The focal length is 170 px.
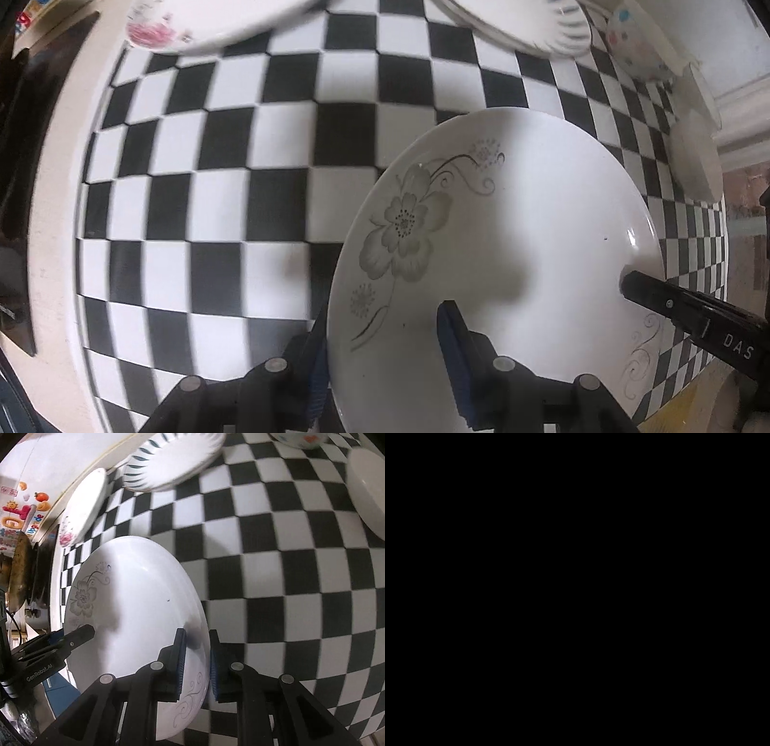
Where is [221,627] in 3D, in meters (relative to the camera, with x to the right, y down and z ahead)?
(0.032, 0.042, 0.176)

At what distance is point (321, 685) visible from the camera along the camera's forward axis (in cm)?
12.2

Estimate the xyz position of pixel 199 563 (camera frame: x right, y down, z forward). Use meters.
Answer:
(0.008, -0.031, 0.191)

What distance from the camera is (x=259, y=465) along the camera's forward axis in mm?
168

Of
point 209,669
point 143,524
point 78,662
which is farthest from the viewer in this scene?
point 143,524

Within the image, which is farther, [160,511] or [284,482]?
[160,511]

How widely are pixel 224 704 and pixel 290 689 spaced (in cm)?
14.6

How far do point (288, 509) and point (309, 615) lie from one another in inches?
4.81

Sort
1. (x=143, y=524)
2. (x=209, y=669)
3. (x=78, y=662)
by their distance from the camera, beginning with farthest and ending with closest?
(x=143, y=524) > (x=78, y=662) > (x=209, y=669)

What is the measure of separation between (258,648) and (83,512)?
1.529ft

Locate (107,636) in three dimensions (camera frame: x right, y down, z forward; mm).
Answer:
(-107, 58, 184)

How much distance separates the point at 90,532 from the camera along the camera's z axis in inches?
11.52

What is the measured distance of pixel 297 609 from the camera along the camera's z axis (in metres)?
0.146

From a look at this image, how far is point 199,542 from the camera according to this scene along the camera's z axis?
0.634 ft

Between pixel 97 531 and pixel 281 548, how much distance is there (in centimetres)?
32.2

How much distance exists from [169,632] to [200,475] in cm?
21.3

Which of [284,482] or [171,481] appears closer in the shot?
[284,482]

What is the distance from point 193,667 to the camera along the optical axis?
117 mm

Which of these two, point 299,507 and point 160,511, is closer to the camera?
point 299,507

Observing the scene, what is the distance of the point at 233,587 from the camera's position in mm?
174

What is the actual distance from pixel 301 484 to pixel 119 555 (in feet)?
0.771

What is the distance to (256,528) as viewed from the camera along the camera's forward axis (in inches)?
6.62

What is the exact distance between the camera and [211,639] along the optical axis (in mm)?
108
